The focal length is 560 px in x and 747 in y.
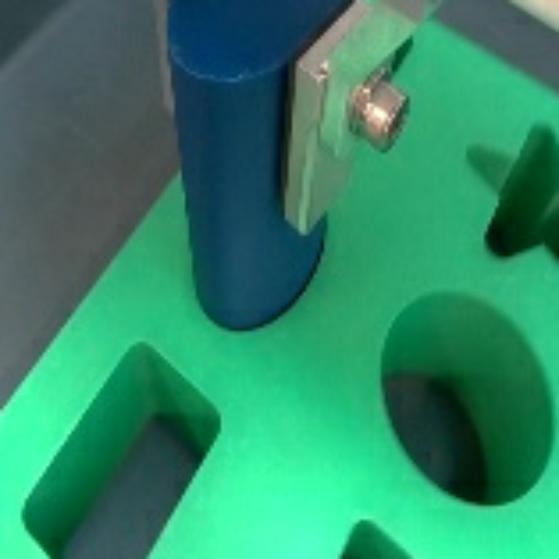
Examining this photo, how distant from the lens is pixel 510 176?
231mm

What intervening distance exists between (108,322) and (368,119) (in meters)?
0.102

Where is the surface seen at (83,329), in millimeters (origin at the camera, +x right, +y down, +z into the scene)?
(-62, 12, 172)

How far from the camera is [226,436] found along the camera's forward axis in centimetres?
16.4

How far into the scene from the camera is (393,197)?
0.205m

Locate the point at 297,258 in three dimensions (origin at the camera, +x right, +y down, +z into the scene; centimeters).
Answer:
(0.5, -0.5, 16.5)

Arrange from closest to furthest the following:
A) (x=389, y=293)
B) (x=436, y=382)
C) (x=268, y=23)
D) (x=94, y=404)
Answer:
(x=268, y=23)
(x=94, y=404)
(x=389, y=293)
(x=436, y=382)

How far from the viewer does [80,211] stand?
24.6cm

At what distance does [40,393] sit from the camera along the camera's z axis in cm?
16.2

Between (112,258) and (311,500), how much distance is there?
0.126 metres

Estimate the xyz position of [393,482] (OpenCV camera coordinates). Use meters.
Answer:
(0.032, 0.043, 0.165)

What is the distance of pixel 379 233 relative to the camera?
198 mm

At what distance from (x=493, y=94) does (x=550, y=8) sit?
16.9cm

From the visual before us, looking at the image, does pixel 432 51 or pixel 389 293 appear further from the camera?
pixel 432 51

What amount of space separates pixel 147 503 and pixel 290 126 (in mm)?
128

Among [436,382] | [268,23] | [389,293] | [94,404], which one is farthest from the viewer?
[436,382]

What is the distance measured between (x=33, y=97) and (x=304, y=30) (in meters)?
0.207

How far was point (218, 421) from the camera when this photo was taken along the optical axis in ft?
0.557

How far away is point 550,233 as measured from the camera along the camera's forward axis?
0.774 feet

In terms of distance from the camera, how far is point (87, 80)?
27.8 cm

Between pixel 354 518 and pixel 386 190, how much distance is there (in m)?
0.089

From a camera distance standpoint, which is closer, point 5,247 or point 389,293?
point 389,293

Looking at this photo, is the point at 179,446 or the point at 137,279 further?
the point at 179,446
